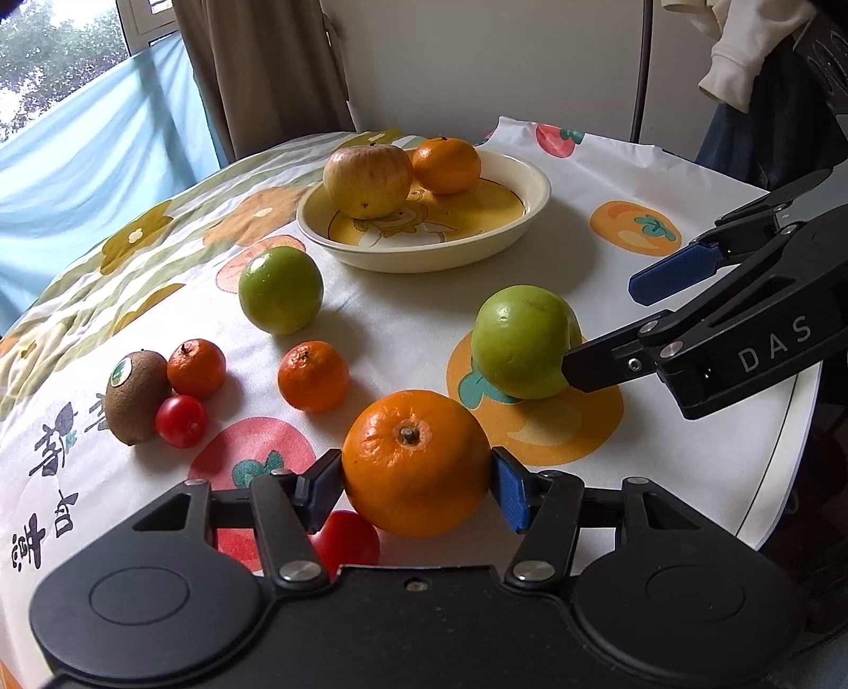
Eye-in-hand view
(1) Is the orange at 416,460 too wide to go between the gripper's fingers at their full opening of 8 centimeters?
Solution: No
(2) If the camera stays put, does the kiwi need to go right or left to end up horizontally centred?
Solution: right
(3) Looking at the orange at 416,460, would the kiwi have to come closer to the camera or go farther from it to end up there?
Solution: closer
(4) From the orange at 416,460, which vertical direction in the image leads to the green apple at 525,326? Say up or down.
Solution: up
